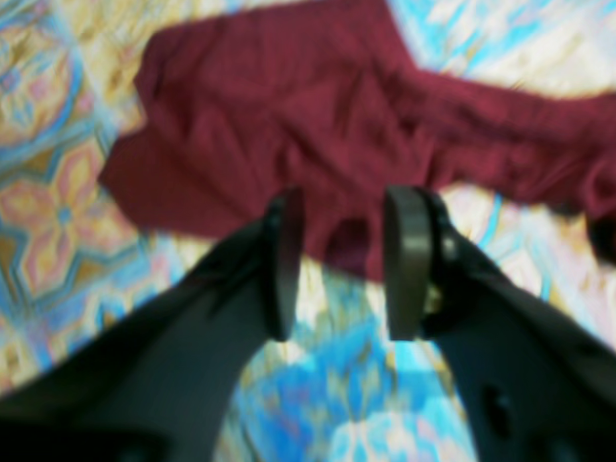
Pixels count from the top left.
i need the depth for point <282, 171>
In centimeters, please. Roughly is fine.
20 centimeters.
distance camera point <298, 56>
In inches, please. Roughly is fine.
8 inches.
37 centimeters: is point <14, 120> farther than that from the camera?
No.
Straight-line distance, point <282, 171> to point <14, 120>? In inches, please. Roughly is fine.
6 inches.
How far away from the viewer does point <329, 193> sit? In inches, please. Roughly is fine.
8 inches.
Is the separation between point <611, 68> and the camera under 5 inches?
No.
